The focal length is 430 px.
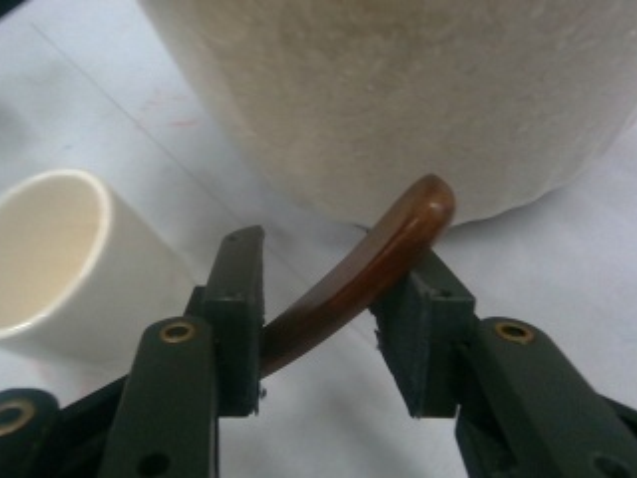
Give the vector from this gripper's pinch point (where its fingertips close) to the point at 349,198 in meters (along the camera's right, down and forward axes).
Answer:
(0.011, -0.020, 0.033)

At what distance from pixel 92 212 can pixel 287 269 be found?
81mm

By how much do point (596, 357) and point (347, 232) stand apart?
0.10 m

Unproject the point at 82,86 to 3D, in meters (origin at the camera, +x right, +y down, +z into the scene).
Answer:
(-0.171, -0.110, 0.297)

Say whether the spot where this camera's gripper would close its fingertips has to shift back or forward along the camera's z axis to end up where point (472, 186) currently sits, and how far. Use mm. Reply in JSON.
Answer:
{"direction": "forward", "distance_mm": 21}

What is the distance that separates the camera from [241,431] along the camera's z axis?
157 mm

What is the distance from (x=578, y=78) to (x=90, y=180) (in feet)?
0.46

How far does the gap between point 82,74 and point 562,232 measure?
321 millimetres

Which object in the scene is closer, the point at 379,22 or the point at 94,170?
the point at 379,22

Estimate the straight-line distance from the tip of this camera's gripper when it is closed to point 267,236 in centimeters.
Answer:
8.8

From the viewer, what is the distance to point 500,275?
164 millimetres

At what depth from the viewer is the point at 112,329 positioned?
5.42 inches

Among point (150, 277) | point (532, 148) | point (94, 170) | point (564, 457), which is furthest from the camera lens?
point (94, 170)

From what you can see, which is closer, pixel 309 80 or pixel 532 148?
pixel 309 80

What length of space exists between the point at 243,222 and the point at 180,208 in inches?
1.57

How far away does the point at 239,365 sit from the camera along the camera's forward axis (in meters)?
0.07

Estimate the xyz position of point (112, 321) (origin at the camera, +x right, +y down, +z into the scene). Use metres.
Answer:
(-0.067, 0.027, 0.136)

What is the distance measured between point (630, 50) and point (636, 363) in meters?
0.09

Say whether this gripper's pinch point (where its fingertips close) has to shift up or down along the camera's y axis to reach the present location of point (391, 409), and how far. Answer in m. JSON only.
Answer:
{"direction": "down", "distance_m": 0.052}

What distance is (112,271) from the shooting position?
12.8cm

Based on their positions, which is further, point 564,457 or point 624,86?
point 624,86

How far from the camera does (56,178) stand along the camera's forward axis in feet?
0.48

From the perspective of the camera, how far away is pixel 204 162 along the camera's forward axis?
232 mm

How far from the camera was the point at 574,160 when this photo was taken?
0.14 m

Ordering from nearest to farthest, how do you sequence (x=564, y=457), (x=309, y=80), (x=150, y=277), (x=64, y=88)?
(x=564, y=457) < (x=309, y=80) < (x=150, y=277) < (x=64, y=88)

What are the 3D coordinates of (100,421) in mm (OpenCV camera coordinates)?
(-33, 27, 62)

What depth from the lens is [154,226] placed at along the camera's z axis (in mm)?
218
